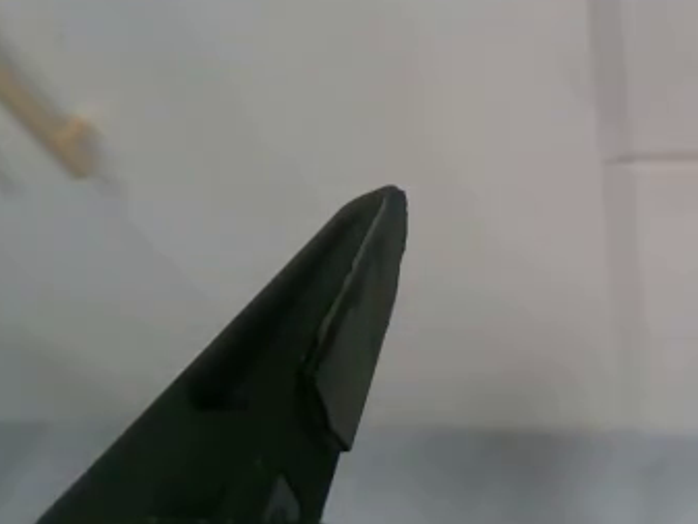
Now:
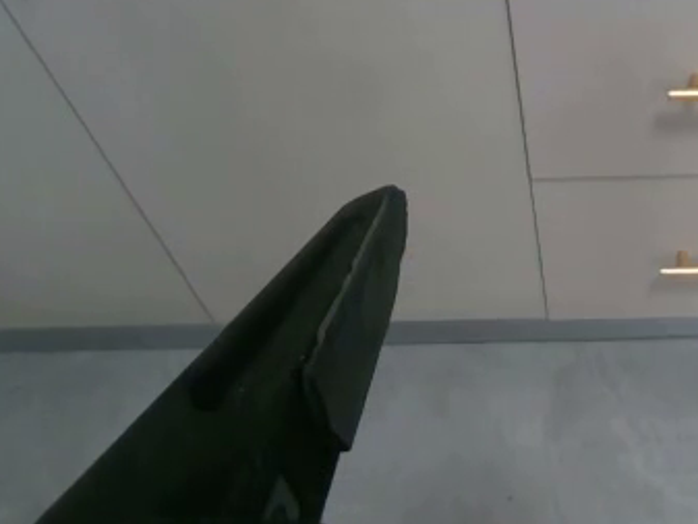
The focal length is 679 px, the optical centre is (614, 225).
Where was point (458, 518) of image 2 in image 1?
out of view
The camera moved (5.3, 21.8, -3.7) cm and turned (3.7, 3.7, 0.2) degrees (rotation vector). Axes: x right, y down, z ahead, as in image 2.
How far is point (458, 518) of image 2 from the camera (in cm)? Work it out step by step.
Match in image 1: out of view, so can't triangulate
Depth ≈ 70.9 cm
